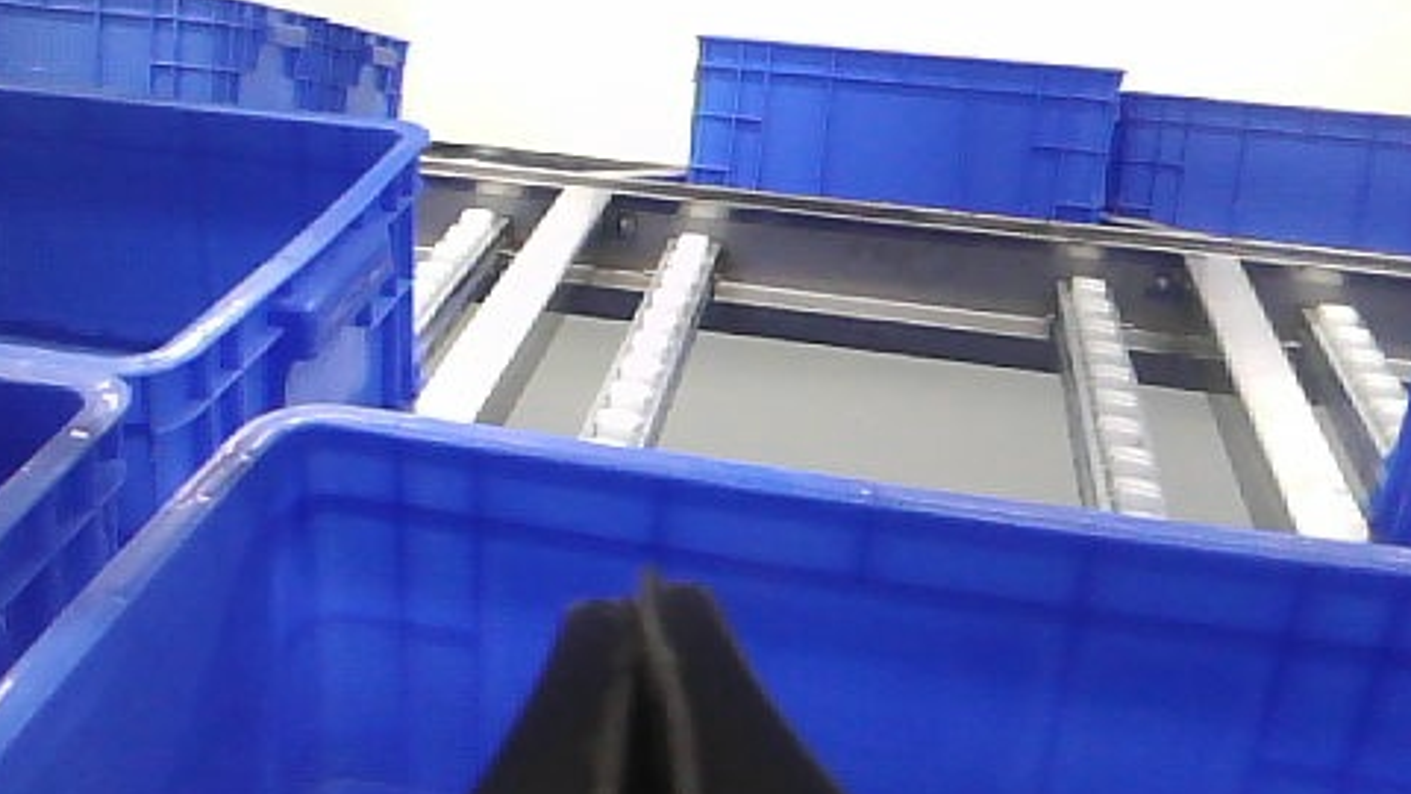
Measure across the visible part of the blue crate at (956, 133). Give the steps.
Real size ~ 42.1 cm
Edge pixels: (694, 109), (1110, 146)
Size in the image = sqrt((1110 - 694)**2 + (146 - 109)**2) = 418 px
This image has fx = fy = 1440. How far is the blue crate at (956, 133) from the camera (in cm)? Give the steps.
Distance from the camera = focal length * real size / size in the image = 1440 * 42.1 / 418 = 145.0 cm
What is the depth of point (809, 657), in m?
0.50
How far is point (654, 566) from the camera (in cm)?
49.9
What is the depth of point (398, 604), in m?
0.53
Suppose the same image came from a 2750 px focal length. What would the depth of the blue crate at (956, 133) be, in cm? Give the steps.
Distance from the camera = focal length * real size / size in the image = 2750 * 42.1 / 418 = 277.0 cm
